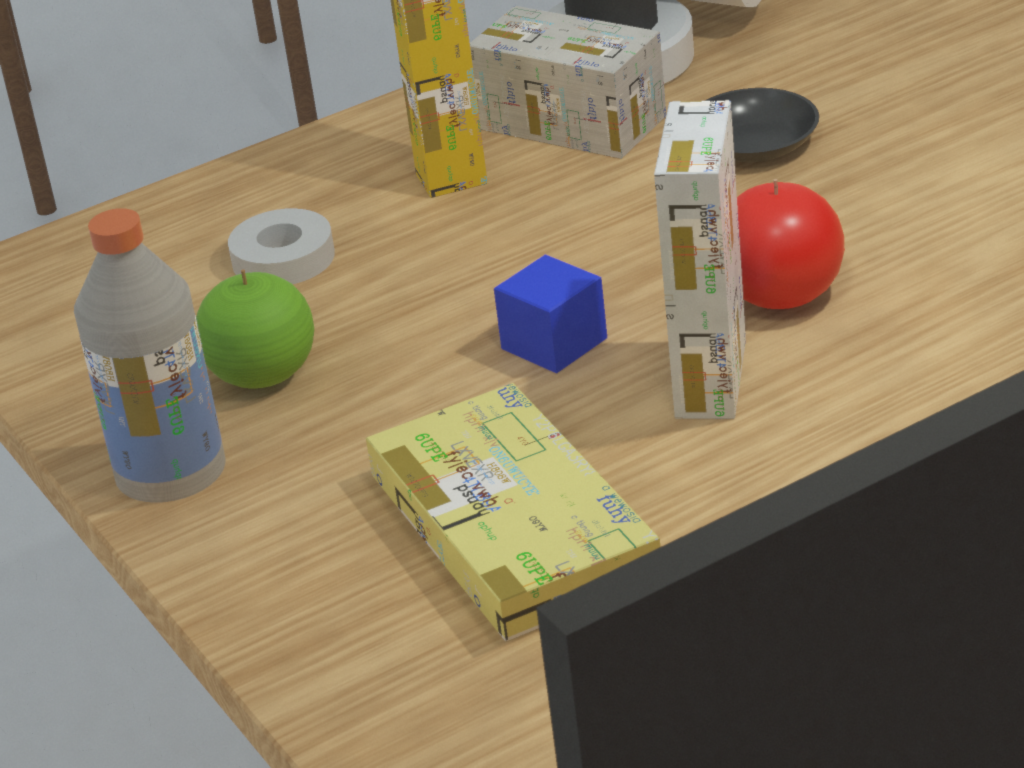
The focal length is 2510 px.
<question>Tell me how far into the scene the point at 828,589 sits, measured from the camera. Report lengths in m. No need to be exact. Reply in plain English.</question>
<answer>Its depth is about 1.0 metres.</answer>
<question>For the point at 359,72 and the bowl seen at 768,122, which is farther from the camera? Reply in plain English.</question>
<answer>The point at 359,72 is the more distant one.</answer>
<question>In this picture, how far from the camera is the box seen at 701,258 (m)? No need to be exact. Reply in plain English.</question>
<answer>Around 1.5 metres.</answer>
